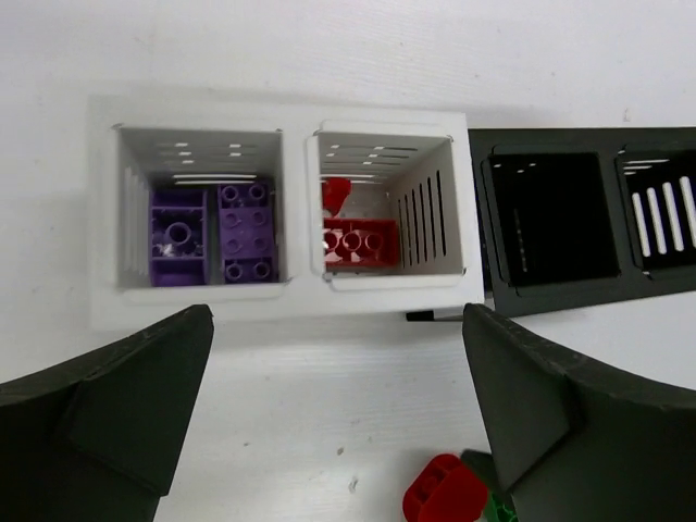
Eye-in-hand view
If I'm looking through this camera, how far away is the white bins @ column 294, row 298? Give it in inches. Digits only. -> 7.9
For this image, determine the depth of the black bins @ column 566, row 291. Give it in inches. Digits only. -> 9.2
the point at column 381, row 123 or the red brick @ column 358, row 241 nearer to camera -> point at column 381, row 123
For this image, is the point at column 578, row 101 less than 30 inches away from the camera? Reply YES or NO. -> YES.
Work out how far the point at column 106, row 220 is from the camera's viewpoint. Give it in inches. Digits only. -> 7.3
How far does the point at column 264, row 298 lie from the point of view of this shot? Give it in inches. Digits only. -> 7.7
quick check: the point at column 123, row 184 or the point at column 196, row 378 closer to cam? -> point at column 196, row 378
